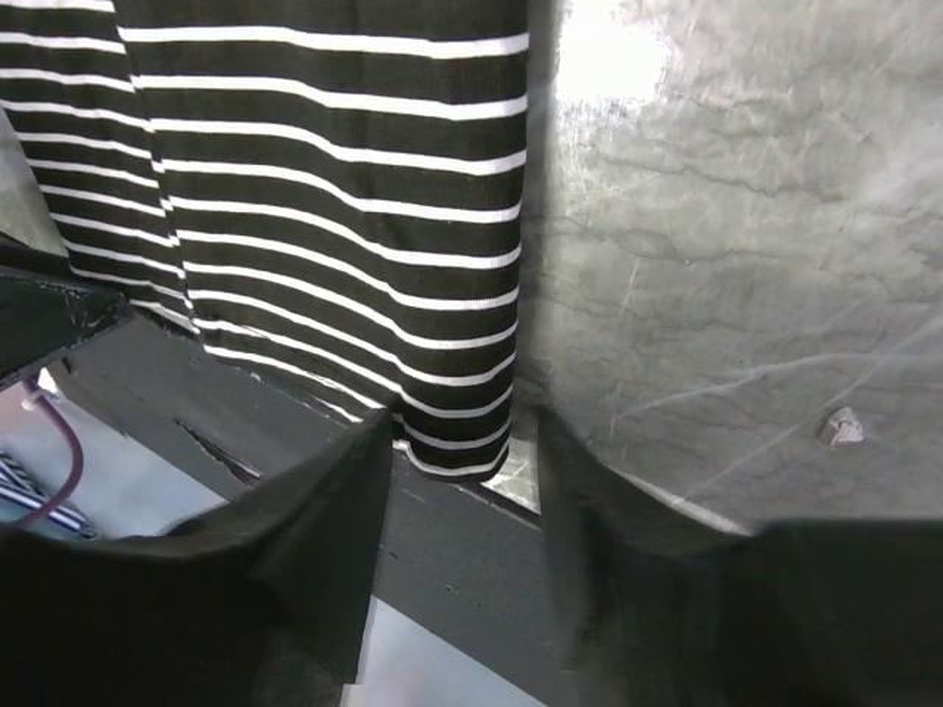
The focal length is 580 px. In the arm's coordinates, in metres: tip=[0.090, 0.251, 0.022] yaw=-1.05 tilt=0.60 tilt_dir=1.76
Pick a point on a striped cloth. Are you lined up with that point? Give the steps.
Striped cloth: at (289, 173)
Where the gripper would land, going straight down: (462, 422)
Gap right in the image ≈ -0.044 m
Gap up in the image ≈ 0.058 m
Image right, in the arm's axes = (cos(yaw), sin(yaw)) = (cos(-1.05), sin(-1.05)) = (0.498, -0.867)
Image up, in the arm's axes = (-sin(yaw), cos(yaw)) = (0.867, 0.498)
Move = gap right × image right + gap up × image up = -0.044 × (0.498, -0.867) + 0.058 × (0.867, 0.498) = (0.028, 0.067) m
Target = tip + move = (0.090, 0.251) + (0.028, 0.067) = (0.118, 0.318) m
Distance to move = √(0.028² + 0.067²) = 0.073 m
Lined up (within 0.02 m)? 0.073 ≥ 0.02, so no
